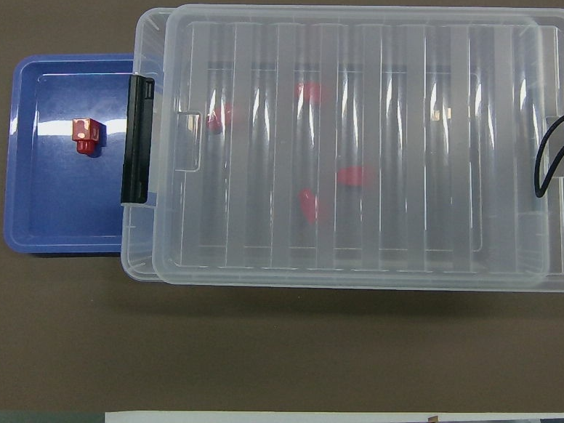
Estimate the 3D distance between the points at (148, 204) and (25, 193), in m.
0.302
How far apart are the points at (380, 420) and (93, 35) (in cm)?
82.0
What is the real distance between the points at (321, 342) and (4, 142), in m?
0.634
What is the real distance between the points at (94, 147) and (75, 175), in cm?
6.1
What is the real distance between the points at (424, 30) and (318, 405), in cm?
61.3
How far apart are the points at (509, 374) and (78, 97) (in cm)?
87.2
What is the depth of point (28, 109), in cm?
85.3
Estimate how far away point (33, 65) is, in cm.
84.9
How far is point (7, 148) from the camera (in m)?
0.844
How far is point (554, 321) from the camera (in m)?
0.820
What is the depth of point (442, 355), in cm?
81.8
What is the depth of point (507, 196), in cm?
67.3
